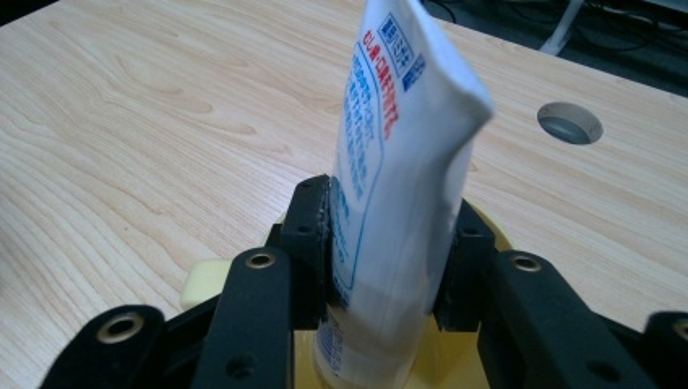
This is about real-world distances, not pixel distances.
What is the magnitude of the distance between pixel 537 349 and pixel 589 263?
0.670 feet

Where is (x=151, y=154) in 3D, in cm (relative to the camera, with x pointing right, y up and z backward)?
(-15.0, 3.1, -27.5)

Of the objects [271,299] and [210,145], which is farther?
[210,145]

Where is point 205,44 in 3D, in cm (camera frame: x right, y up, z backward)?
(-14.2, 15.4, -36.1)

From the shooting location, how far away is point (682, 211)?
237mm

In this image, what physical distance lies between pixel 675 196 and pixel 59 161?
0.46 metres

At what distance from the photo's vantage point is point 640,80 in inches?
52.69

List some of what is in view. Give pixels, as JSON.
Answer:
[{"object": "white tube", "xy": [398, 162]}]

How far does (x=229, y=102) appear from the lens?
0.31m

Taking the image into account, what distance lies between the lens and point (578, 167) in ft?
0.85

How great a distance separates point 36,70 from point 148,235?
24.9cm

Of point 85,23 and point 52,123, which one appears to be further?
point 85,23

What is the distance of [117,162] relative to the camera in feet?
0.89

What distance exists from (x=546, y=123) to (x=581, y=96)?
4.7cm

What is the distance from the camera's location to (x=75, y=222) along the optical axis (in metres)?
0.24

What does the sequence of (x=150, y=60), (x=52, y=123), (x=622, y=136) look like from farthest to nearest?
1. (x=150, y=60)
2. (x=52, y=123)
3. (x=622, y=136)

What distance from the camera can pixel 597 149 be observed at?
27.0 cm

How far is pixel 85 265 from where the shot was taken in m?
0.22
